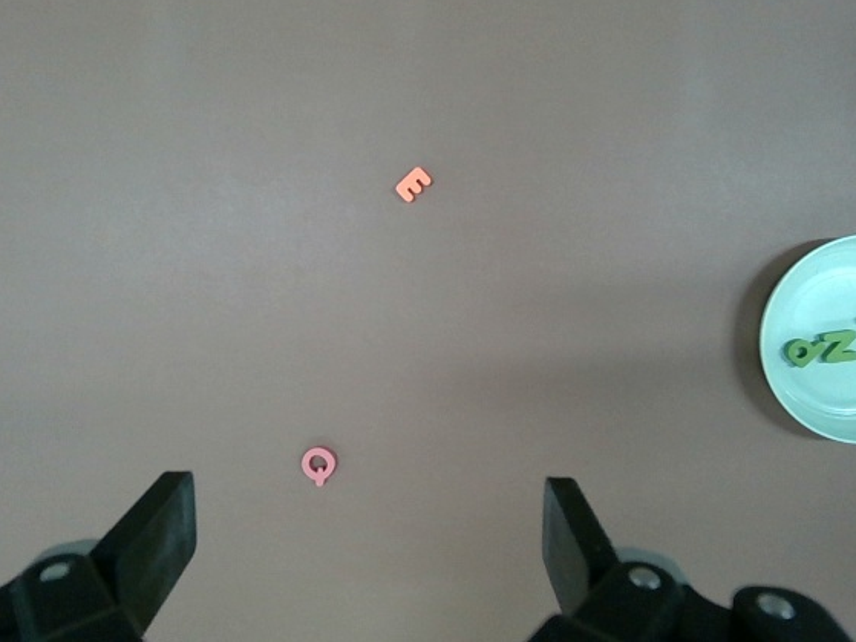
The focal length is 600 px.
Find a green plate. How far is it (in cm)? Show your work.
Location: (839, 396)
Edge pixels: (826, 244), (826, 435)
Size in pixels = 435 - 244 = 191 px
True size ≈ 18.2 cm
Distance from the camera = focal length * true size / size in pixels = 600 * 18.2 / 191 = 57.2 cm
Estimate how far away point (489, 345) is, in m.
0.585
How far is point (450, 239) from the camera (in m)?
0.581
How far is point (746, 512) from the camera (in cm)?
58.7
